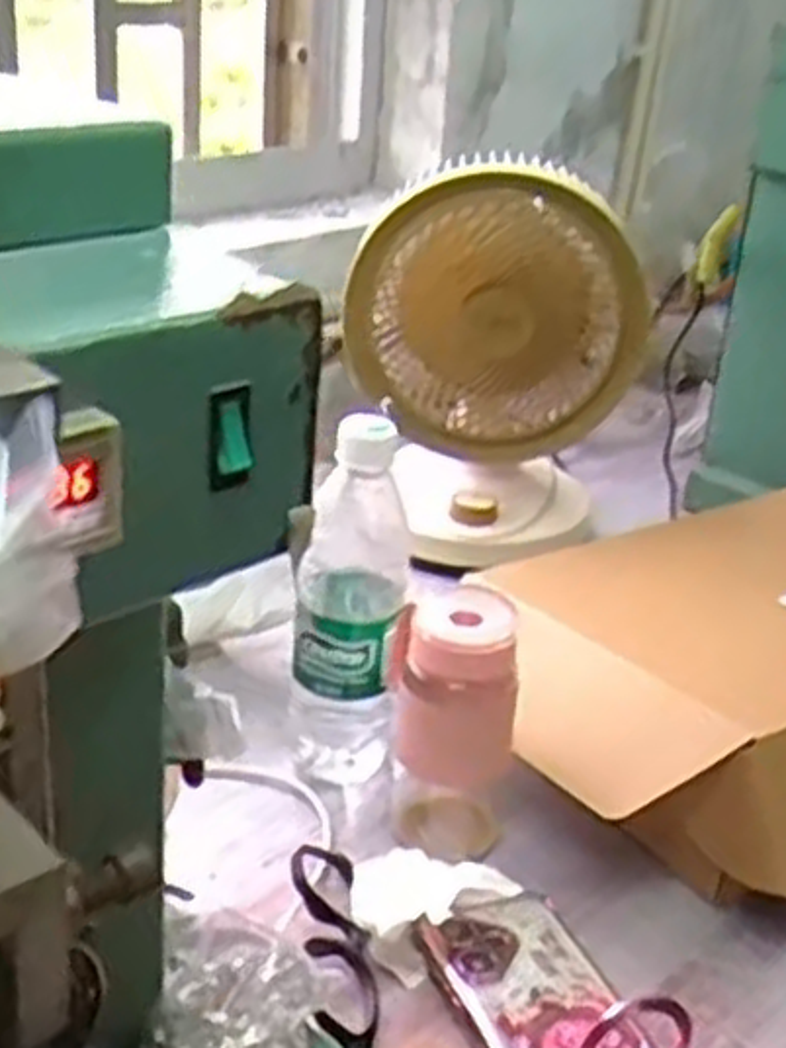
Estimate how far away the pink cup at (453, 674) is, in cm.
73.9
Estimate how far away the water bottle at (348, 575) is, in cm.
78.6
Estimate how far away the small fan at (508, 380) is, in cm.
104.4
